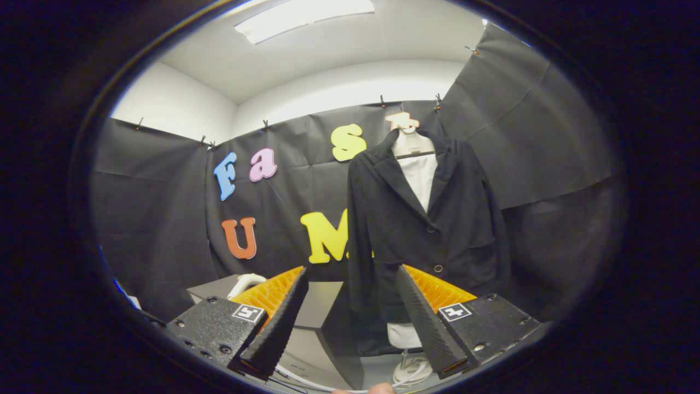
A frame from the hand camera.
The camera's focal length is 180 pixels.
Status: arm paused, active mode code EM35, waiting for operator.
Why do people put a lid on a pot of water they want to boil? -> A lid keeps the heat in, so the water boils sooner.
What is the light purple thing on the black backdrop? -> A letter "a"
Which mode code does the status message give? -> The status message gives mode code EM35.
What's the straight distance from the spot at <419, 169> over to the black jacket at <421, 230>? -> That's roughly 20.0 centimetres.
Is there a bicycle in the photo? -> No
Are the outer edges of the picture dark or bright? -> Dark
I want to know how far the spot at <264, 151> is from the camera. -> Estimated at 96.8 centimetres.
